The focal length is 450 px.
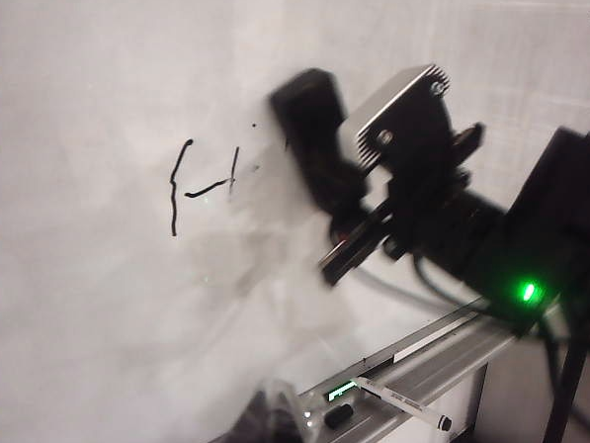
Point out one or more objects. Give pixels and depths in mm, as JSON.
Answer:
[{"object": "black eraser", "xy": [307, 121], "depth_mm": 356}, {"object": "black marker strokes", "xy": [194, 195], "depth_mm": 342}, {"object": "marker pen", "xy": [401, 403], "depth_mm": 515}, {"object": "silver edge rail", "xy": [451, 363], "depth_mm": 612}, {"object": "whiteboard", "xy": [106, 324], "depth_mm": 333}]

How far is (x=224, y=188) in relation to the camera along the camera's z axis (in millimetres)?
356

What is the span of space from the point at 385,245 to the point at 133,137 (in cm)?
18.4

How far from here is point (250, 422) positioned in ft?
0.277

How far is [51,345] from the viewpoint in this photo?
31.4 cm

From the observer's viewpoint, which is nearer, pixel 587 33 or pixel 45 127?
pixel 45 127

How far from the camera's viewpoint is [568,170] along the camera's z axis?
242 mm

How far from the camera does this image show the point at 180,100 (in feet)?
1.025

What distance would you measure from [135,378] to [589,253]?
12.95 inches

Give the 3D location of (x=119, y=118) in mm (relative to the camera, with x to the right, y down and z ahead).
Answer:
(-112, -66, 293)

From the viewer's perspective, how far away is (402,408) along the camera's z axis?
1.677 feet

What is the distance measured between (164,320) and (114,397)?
69 mm

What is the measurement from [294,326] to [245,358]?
58 millimetres

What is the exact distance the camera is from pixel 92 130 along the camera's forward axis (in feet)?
0.937

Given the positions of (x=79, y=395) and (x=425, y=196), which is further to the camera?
(x=79, y=395)

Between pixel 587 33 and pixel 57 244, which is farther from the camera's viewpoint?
pixel 587 33

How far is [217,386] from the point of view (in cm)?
41.9

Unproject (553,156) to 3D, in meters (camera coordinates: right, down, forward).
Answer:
(0.146, -0.037, 0.250)
